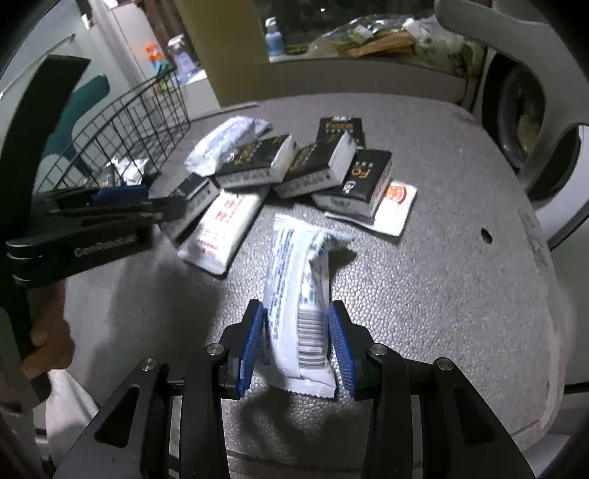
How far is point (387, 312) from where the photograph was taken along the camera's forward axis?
14.1cm

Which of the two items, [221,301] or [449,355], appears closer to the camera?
[449,355]

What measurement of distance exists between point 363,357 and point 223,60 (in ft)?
2.046

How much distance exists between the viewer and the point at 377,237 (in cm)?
17.1

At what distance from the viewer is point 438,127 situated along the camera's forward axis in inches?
9.12

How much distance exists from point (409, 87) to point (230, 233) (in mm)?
904

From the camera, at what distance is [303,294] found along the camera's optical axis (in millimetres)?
117

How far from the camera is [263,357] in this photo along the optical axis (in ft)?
0.365

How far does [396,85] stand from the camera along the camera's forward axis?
634 mm

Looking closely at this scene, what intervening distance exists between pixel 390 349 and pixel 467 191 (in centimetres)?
20.1

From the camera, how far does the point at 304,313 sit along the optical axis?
0.371ft

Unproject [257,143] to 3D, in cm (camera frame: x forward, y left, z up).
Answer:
(19.3, 3.2, 9.7)

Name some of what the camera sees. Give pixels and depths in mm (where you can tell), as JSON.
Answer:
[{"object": "cluttered ledge", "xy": [368, 41]}, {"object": "washing machine", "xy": [523, 122]}, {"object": "olive-yellow wall", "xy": [228, 48]}, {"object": "white wrapper", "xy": [298, 291], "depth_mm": 118}]

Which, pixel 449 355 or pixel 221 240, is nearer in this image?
pixel 449 355

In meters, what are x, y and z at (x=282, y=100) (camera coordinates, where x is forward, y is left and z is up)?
(0.322, 0.017, 0.248)

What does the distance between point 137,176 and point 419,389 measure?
356 mm

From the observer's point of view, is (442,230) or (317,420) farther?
(442,230)

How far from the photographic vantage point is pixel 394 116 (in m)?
0.254
